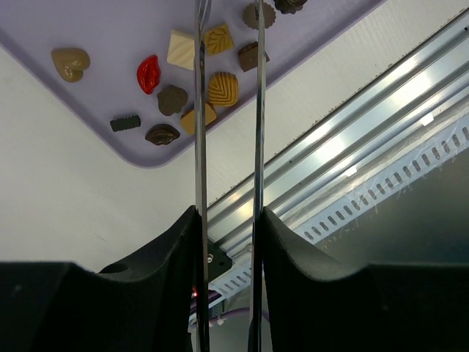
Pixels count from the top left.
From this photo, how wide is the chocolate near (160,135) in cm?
Around 2.5 centimeters across.
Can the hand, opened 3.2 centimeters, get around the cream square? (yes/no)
yes
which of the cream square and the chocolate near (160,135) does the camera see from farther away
Probably the chocolate.
